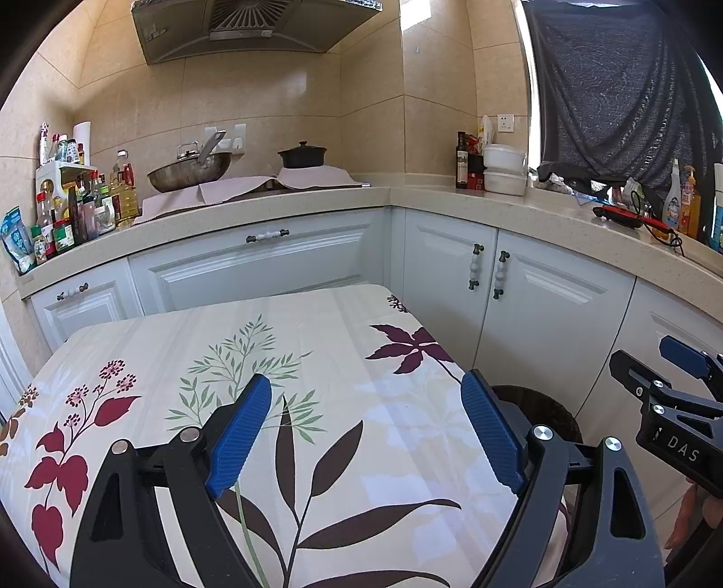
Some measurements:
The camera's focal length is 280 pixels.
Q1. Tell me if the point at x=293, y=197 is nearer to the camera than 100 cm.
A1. Yes

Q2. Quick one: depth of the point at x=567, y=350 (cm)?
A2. About 48.8 cm

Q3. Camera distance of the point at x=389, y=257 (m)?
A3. About 0.958 m

